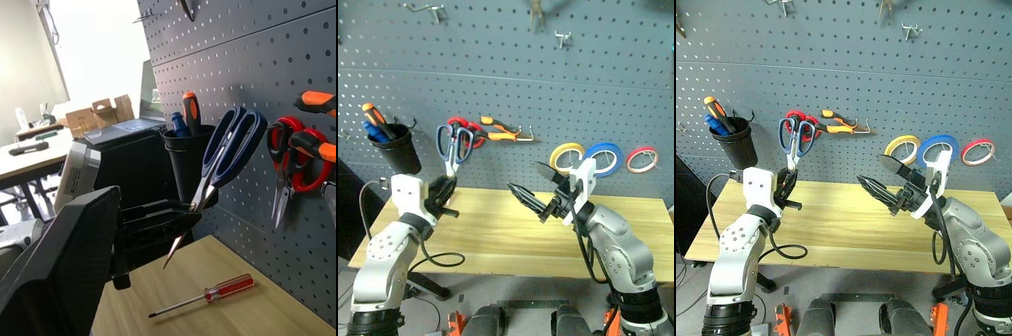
In this image, the depth of the red-handled screwdriver at (205, 294) is roughly 19 in.
Looking through the camera, point (328, 22) is about 10 in away.
Of point (69, 241) and point (159, 280), nearest the camera position is point (69, 241).
Between point (43, 274) and point (192, 270), the one that comes first in depth is point (43, 274).
The depth of point (218, 212) exceeds that of point (271, 46) by 11 in.
Point (69, 241) and the red-handled screwdriver at (205, 294) are 18 in apart.
